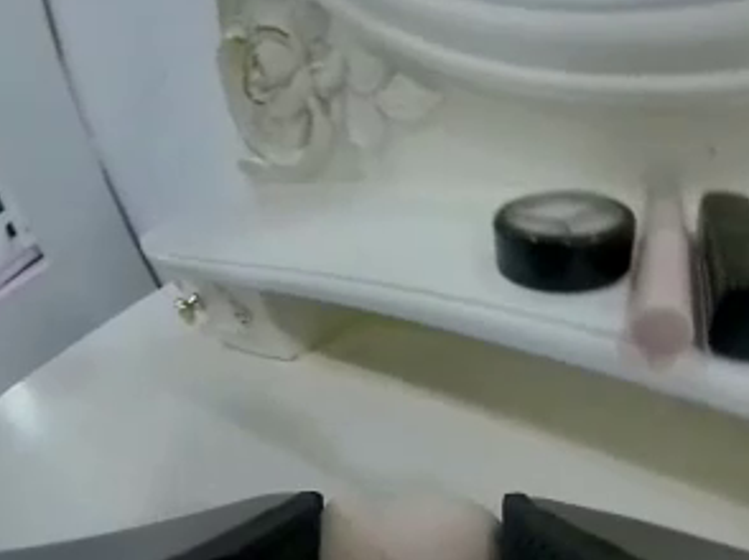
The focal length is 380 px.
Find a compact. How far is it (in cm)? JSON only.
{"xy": [569, 240], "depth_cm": 11.7}
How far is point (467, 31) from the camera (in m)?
0.17
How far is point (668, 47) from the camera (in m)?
0.12
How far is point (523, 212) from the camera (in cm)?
13.9
